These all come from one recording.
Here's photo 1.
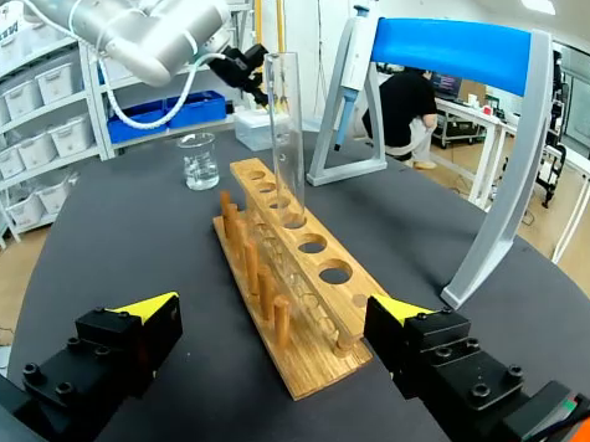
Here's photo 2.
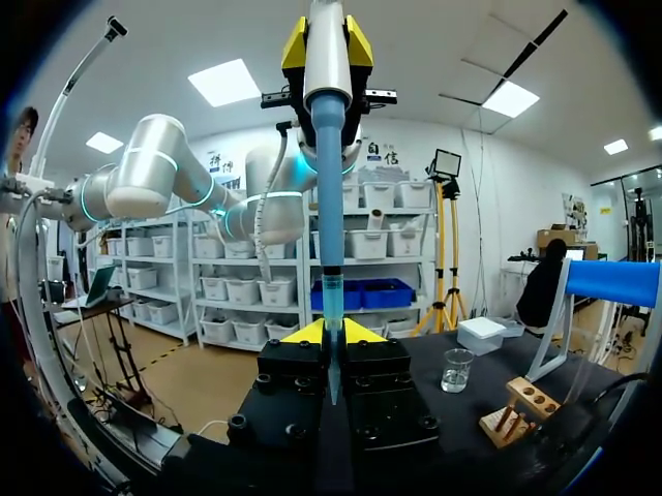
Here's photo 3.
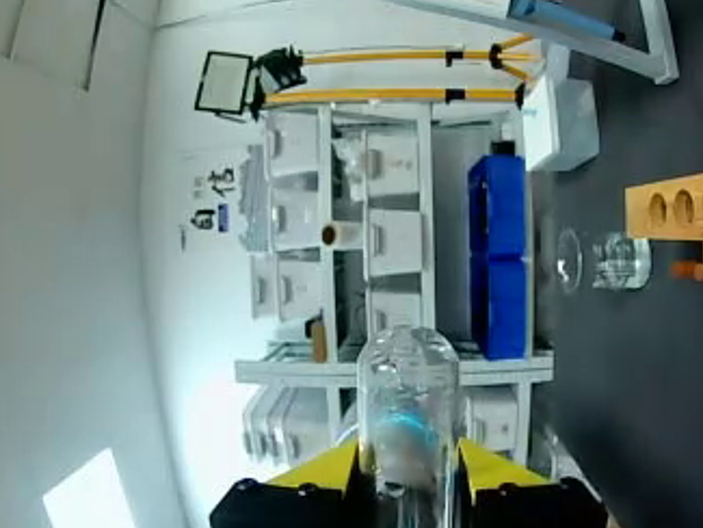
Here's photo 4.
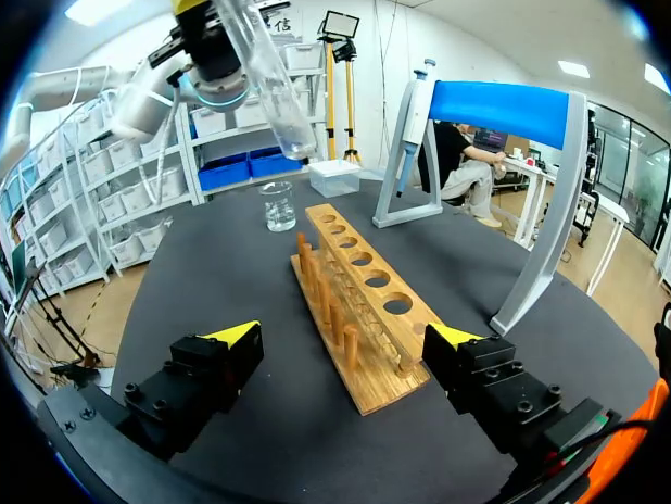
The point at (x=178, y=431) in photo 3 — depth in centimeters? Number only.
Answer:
266.7
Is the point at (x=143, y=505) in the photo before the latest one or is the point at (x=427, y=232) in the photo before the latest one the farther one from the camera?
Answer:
point at (x=143, y=505) in the photo before the latest one
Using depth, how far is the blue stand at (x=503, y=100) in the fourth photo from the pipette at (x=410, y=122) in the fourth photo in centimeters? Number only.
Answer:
14.2
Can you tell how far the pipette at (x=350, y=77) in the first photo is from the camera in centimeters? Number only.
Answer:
29.1
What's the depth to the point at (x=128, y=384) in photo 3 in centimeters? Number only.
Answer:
238.5
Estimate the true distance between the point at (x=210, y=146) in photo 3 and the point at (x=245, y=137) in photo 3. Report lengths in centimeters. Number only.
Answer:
22.2
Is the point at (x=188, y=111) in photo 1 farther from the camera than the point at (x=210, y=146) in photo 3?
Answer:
No
